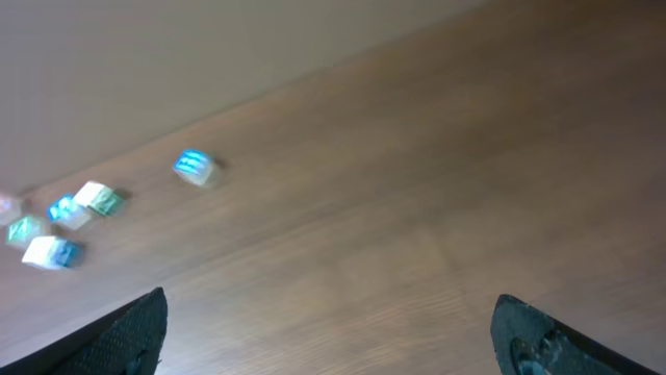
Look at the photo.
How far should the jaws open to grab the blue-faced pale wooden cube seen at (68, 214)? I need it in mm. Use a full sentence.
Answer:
The real-world width of the blue-faced pale wooden cube seen at (68, 214) is close to 41 mm.
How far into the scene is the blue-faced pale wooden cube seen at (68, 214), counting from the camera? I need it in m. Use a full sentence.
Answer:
The blue-faced pale wooden cube seen at (68, 214) lies at roughly 0.413 m from the camera.
